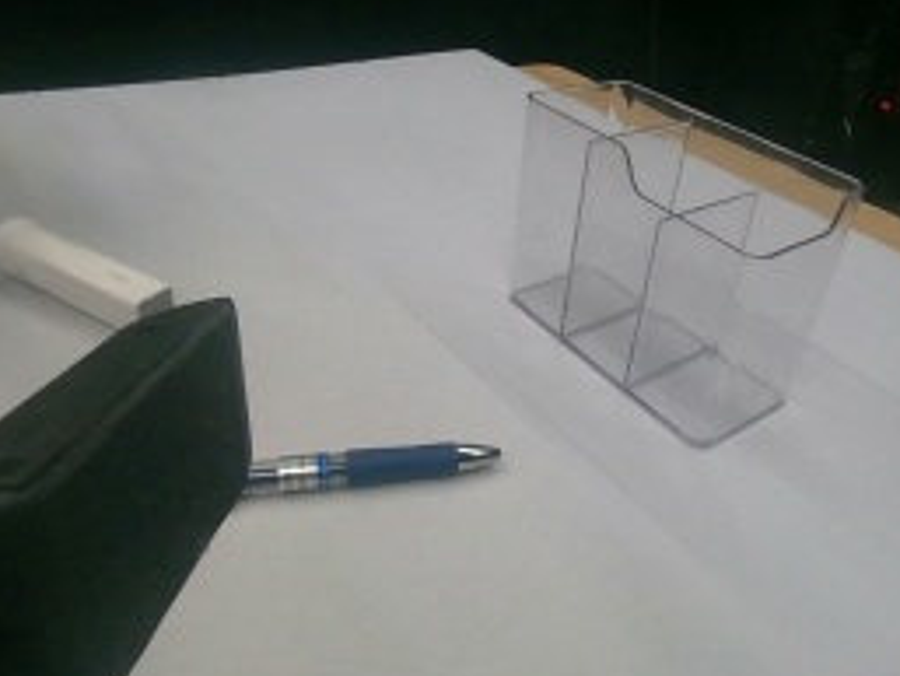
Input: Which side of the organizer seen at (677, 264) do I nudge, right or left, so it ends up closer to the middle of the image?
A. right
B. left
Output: A
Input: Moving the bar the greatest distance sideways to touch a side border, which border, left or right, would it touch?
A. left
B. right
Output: B
